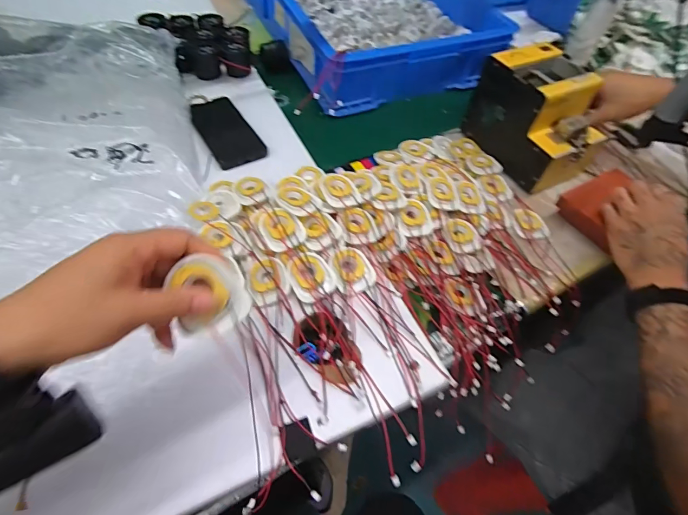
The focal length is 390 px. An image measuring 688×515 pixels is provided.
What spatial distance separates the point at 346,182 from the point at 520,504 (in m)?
0.898

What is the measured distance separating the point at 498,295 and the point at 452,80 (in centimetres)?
53.1

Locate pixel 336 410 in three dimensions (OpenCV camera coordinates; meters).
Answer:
(-0.008, 0.149, 0.382)

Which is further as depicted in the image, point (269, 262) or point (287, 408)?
point (269, 262)

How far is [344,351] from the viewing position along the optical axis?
419mm

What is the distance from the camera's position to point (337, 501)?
94.1 cm

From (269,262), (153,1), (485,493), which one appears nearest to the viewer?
(269,262)

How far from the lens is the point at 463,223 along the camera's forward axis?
0.563m

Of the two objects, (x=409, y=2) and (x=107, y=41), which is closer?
(x=107, y=41)

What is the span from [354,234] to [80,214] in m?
0.303

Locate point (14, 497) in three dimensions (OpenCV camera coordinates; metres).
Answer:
(-0.272, 0.198, 0.324)

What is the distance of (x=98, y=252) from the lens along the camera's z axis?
0.228m

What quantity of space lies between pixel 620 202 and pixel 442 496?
0.849 metres

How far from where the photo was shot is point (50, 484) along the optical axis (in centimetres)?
33.8

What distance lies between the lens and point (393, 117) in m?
0.763

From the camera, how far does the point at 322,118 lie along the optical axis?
0.710 meters

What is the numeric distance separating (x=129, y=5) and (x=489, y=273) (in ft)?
3.089

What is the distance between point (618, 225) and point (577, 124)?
18.3 centimetres

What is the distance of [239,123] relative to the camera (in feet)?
2.037

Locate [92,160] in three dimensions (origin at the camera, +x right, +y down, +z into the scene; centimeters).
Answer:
(-30.8, -11.8, 48.0)

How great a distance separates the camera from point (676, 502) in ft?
1.188

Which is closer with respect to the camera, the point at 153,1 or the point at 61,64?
the point at 61,64

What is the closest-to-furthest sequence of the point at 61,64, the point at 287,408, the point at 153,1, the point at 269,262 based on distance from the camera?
the point at 287,408 → the point at 269,262 → the point at 61,64 → the point at 153,1
